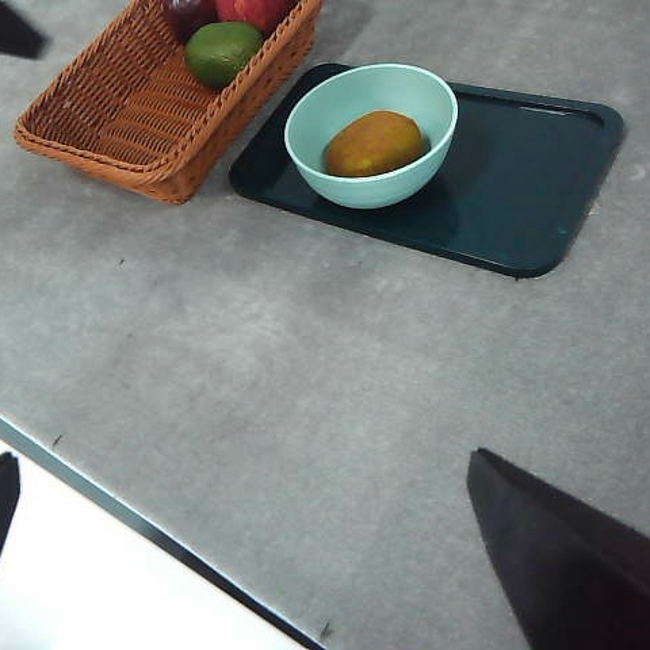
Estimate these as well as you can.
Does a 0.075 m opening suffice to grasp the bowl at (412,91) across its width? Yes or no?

No.

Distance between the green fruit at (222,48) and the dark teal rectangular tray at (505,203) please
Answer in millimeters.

Best guess: 275 mm.

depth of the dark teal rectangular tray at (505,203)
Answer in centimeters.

Approximately 43.0 cm.

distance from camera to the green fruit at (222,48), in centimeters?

53.3 cm from the camera.

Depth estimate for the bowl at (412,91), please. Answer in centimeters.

I'd say 45.4 cm.

